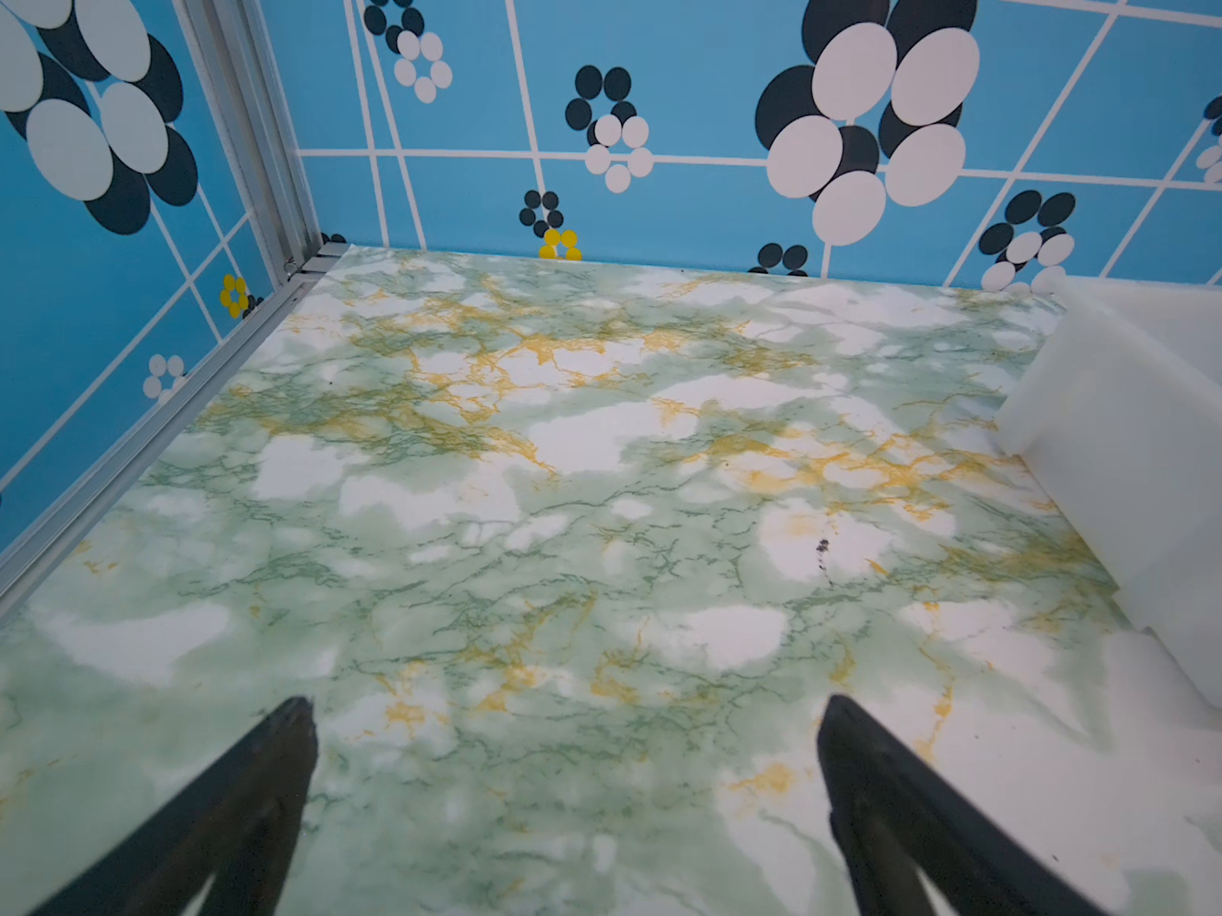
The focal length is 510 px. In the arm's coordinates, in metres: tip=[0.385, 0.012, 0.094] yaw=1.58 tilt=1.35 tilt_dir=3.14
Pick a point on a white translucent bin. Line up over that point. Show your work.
White translucent bin: pixel (1132, 413)
Spot straight below the gripper: (547, 864)
Error right in the image ≈ 0.237 m
Error up in the image ≈ 0.121 m
Image right, in the arm's axes = (cos(yaw), sin(yaw)) = (cos(1.58), sin(1.58)) = (-0.009, 1.000)
Image up, in the arm's axes = (-sin(yaw), cos(yaw)) = (-1.000, -0.009)
Move = error right × image right + error up × image up = 0.237 × (-0.009, 1.000) + 0.121 × (-1.000, -0.009) = (-0.123, 0.236) m
Goal = tip + move = (0.385, 0.012) + (-0.123, 0.236) = (0.262, 0.248) m
Distance to move = √((-0.123)² + 0.236²) = 0.266 m
Already lined up (within 0.02 m)? 0.266 ≥ 0.02, so no
